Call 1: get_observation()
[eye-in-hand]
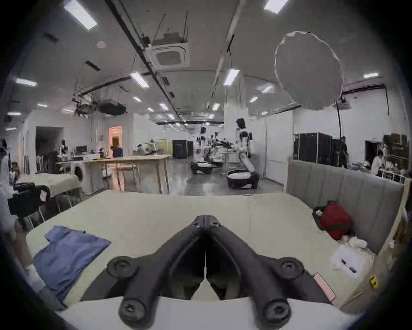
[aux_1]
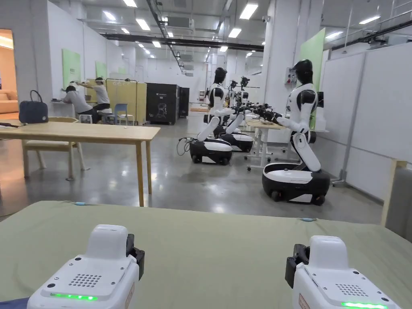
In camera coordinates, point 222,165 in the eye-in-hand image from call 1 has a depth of 16.4 ft.
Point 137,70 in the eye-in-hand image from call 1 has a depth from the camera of 10.7 ft.
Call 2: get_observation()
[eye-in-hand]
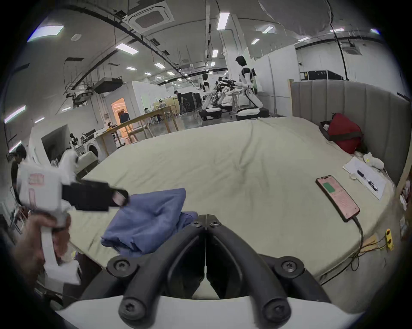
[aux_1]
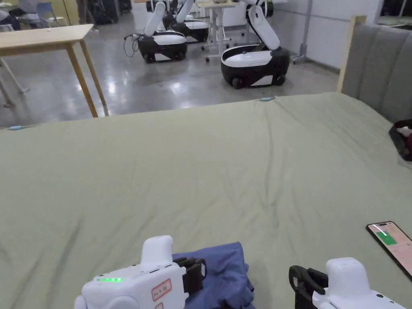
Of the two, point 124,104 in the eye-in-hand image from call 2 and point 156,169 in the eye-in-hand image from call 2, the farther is point 124,104 in the eye-in-hand image from call 2.
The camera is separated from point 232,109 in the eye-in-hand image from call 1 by 18.4 ft.
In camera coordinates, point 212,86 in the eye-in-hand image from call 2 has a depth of 11.1 ft.
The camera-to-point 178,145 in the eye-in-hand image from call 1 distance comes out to 26.6 ft.
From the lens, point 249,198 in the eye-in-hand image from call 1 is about 3.4 ft away.
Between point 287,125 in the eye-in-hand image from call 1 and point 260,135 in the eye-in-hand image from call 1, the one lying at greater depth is point 260,135 in the eye-in-hand image from call 1.
